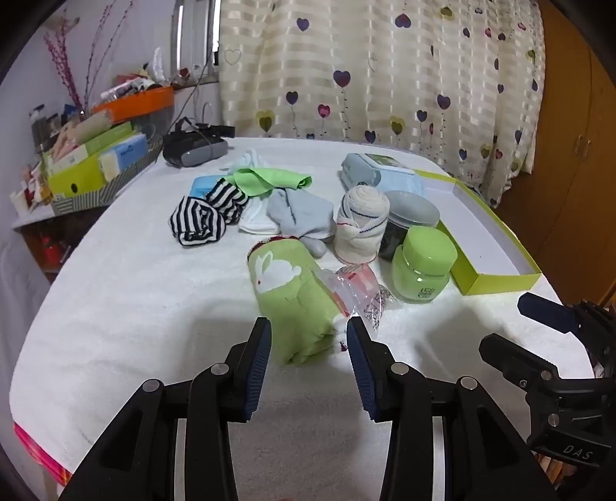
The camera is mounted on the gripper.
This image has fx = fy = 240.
Between pixel (230, 431) and pixel (264, 226), the object deeper in the scene is pixel (264, 226).
Between pixel (441, 358) and pixel (146, 151), the object deeper in the scene is pixel (146, 151).
Between pixel (172, 313) and pixel (322, 218), the object deeper in the scene is pixel (322, 218).
